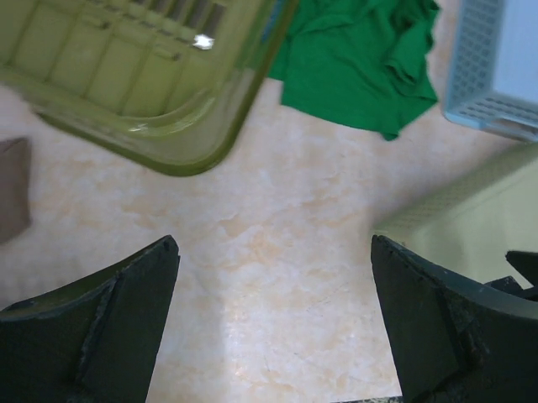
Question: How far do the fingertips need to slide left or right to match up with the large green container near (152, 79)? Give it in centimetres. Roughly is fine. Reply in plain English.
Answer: I need to move sideways to line up with the large green container near (152, 79), and the move is 10 cm left.

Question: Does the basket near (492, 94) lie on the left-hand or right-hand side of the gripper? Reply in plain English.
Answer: In this image, the basket near (492, 94) sits on the gripper's right.

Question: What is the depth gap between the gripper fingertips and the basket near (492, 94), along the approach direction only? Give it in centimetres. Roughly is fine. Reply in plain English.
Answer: The approach-axis offset between the TCP and the basket near (492, 94) is 28 cm.

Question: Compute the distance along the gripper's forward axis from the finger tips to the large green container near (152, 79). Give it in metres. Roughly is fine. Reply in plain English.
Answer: Projected onto the approach axis, the distance from the fingertips to the large green container near (152, 79) comes to 0.17 m.

